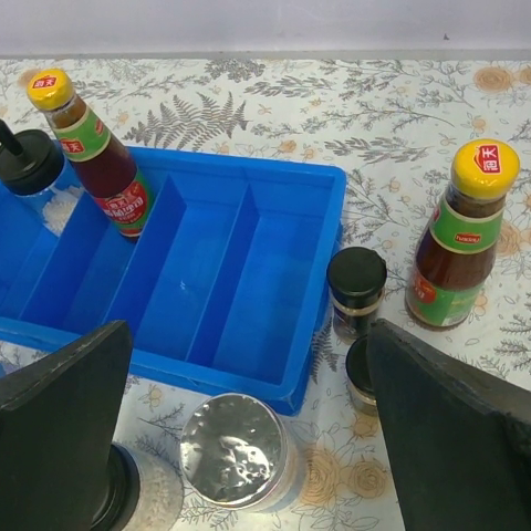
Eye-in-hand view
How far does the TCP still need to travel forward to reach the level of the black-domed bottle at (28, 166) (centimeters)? 26.9 cm.
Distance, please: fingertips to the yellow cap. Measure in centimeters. 28.4 cm.
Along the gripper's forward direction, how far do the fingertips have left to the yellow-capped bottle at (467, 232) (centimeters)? 11.8 cm.
